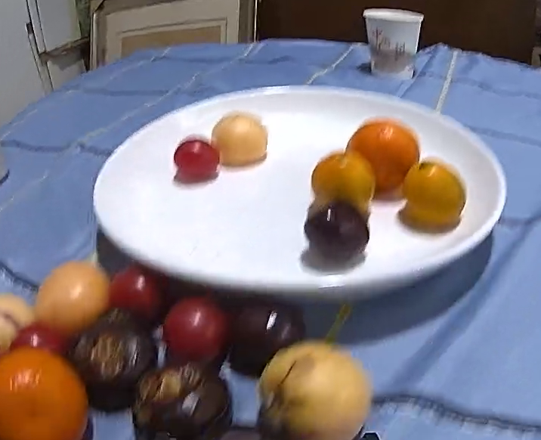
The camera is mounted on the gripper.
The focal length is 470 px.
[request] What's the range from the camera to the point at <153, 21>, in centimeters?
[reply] 148.3
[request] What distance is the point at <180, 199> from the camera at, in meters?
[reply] 0.311
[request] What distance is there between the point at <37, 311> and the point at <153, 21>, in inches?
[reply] 59.0
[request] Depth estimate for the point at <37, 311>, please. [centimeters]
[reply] 21.3
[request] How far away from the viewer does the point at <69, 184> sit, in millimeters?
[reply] 371
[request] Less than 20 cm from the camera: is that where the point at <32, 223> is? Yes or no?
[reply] no
